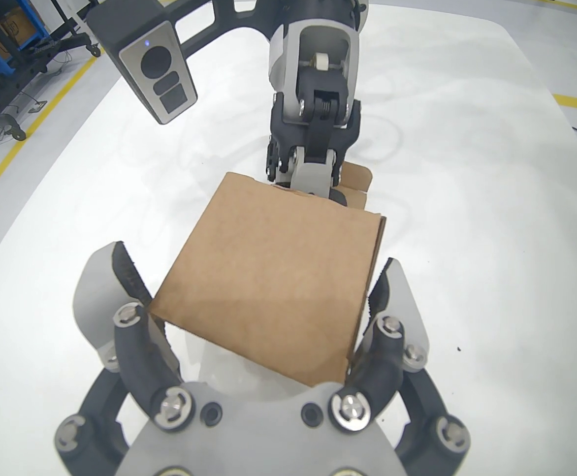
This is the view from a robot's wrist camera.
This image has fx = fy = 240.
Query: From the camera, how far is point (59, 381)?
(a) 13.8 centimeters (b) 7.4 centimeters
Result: a
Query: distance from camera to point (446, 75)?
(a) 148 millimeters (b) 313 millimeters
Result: b
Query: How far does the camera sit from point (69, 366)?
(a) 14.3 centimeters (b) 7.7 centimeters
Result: a
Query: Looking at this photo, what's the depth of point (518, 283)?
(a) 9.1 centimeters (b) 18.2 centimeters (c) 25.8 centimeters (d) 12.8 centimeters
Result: b
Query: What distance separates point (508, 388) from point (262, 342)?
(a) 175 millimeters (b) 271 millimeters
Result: a
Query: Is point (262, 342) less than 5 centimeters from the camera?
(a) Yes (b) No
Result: b
